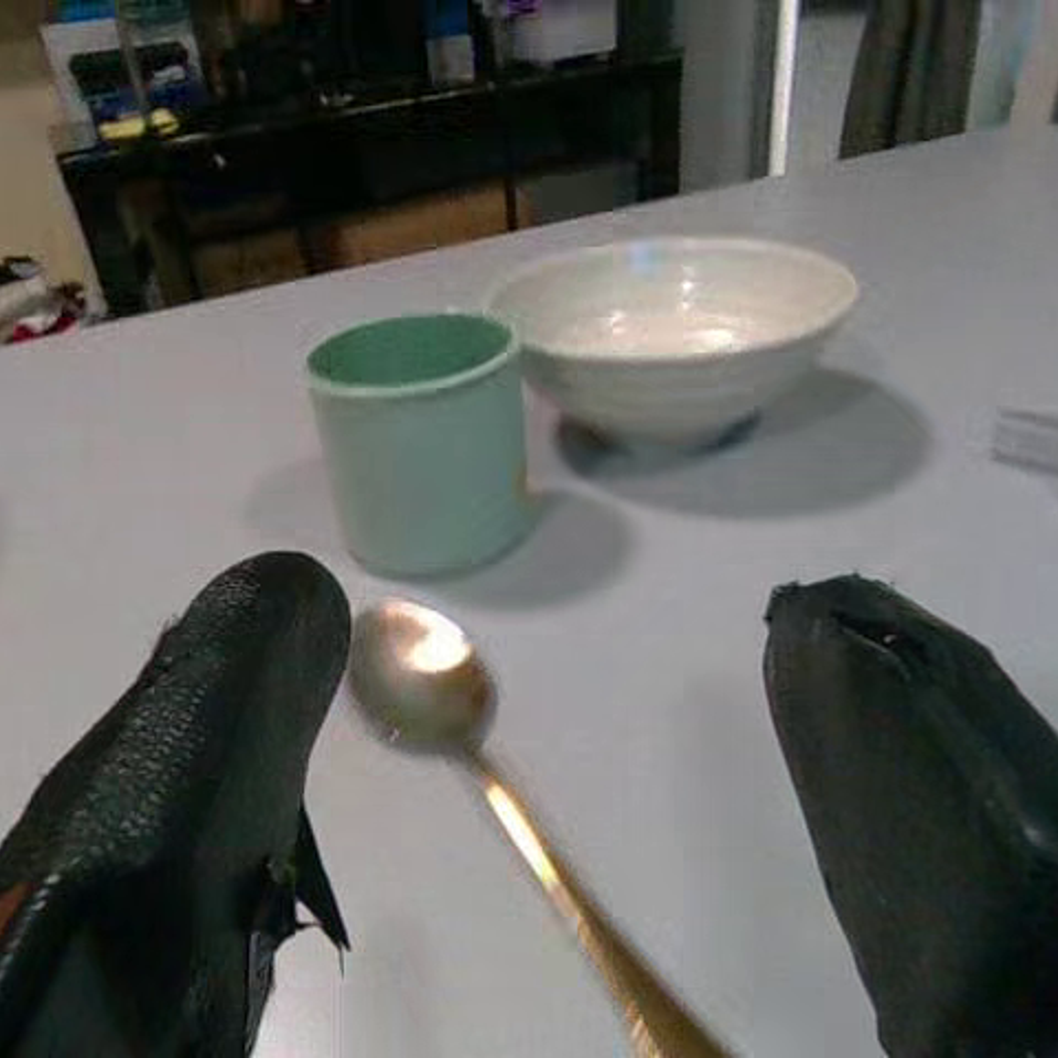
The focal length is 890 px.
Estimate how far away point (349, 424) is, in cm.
28.9
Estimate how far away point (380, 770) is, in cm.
25.6
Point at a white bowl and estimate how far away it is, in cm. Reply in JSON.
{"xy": [607, 320], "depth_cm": 44.9}
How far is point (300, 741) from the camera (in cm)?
8.7
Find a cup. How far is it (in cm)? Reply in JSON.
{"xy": [415, 395], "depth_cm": 28.0}
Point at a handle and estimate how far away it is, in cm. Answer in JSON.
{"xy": [651, 1019], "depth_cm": 18.8}
